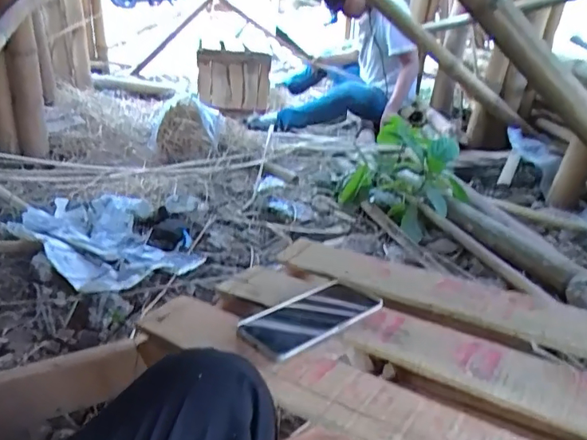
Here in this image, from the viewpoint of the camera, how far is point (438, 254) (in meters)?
1.31

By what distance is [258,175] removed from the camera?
1.75 m

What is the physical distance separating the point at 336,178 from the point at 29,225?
0.96 metres

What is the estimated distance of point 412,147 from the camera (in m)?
1.58

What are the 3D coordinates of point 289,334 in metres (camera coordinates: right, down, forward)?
(-0.004, 0.123, 0.557)

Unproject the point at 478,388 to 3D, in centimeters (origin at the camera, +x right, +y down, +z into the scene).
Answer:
(17.6, 16.0, 49.0)

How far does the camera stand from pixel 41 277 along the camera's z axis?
44.65 inches

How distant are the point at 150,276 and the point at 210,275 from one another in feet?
0.45

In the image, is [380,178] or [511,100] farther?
[511,100]

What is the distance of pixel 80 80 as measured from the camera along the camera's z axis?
2.31 m

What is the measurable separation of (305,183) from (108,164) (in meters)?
0.65

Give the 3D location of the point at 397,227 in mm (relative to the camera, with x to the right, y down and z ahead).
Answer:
(287, 21, 1424)

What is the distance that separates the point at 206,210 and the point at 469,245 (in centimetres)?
73.5

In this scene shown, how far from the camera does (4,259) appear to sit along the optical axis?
1194 millimetres

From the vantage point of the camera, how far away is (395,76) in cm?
221.1

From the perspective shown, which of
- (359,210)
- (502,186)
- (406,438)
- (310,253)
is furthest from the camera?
(502,186)

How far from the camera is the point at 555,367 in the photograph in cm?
51.2

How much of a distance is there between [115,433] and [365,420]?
207mm

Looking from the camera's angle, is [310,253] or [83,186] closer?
[310,253]

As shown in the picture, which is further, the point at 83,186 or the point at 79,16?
the point at 79,16

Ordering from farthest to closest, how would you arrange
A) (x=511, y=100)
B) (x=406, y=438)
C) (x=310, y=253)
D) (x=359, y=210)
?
(x=511, y=100)
(x=359, y=210)
(x=310, y=253)
(x=406, y=438)

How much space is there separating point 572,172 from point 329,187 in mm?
794

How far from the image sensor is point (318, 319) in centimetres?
59.1
